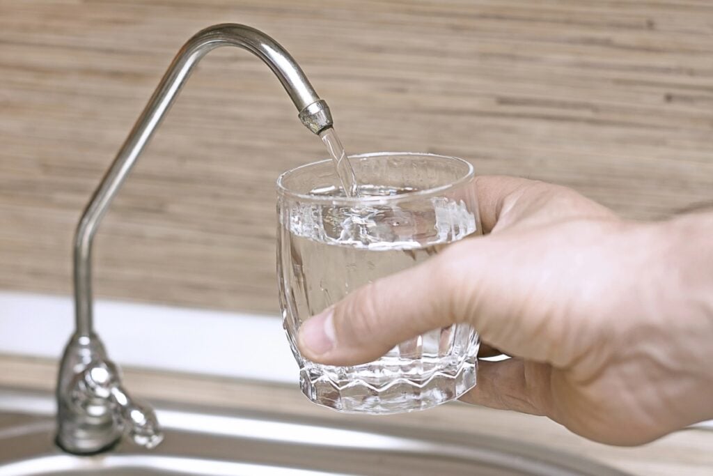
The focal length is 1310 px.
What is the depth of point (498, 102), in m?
0.744
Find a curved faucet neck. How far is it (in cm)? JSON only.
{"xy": [154, 118], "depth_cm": 65.8}
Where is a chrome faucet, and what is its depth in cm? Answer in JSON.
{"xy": [85, 352], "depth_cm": 72.7}
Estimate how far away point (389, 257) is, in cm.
49.6
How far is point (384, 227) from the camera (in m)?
0.492
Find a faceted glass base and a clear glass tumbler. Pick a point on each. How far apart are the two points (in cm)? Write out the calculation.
Faceted glass base: pixel (389, 390), depth: about 51.6 cm
Clear glass tumbler: pixel (369, 255), depth: about 49.5 cm
Gap across the image: about 5.4 cm
Depth gap = 51.6 - 49.5 = 2.1 cm
Distance = sqrt(gap across the image^2 + depth gap^2) = sqrt(5.4^2 + 2.1^2) = 5.8 cm
